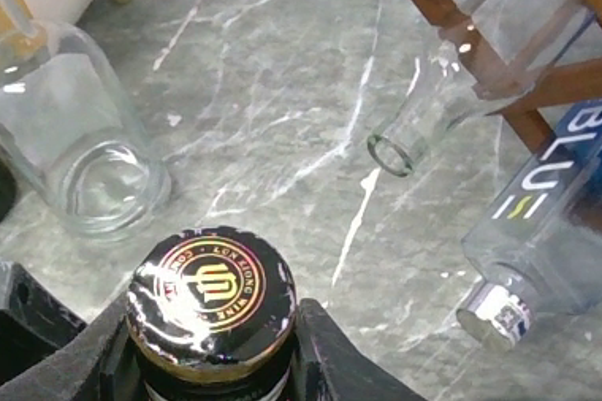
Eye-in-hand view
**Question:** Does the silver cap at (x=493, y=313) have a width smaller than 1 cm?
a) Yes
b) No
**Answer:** b) No

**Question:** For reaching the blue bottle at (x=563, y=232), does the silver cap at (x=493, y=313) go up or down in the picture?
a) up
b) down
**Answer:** a) up

